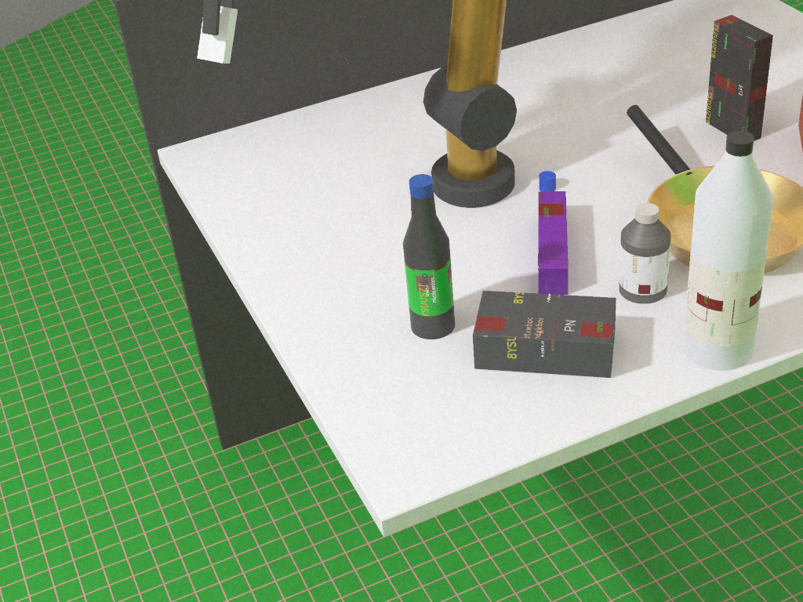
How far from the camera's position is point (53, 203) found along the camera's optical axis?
10.891 ft

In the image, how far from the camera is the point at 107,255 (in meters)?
3.100

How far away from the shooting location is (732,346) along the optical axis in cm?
149.1

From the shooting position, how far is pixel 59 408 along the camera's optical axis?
264.6 centimetres

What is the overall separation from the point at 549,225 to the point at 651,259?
182 mm

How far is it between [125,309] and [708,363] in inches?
68.86

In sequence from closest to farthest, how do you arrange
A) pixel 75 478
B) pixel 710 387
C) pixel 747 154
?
pixel 747 154 → pixel 710 387 → pixel 75 478

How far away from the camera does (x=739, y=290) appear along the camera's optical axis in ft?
4.715

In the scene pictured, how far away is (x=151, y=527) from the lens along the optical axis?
234.9cm

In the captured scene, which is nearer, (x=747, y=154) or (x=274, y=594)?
(x=747, y=154)

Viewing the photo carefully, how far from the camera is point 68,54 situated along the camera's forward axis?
4058 millimetres

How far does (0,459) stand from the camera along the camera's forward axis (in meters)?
2.535

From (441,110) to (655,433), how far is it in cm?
96.6

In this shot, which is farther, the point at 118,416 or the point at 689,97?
the point at 118,416

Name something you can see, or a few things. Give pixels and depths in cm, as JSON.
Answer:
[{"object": "bottle", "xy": [728, 259], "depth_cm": 141.0}]

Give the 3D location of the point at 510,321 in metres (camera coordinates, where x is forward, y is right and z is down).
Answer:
(1.535, 0.139, 0.026)

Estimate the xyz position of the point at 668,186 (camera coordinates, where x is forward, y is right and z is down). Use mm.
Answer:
(1784, 394, -168)

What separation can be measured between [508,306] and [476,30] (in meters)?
0.416
